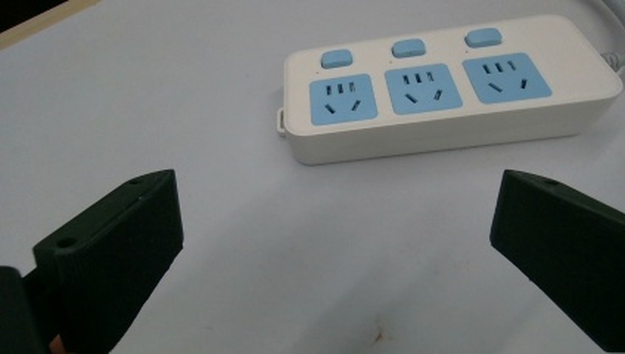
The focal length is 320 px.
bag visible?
No
In this image, is the surface at column 431, row 37 over 0.4m away from the camera?
No
What's the camera depth reading for the surface at column 142, row 250 (m)?
Around 0.073m
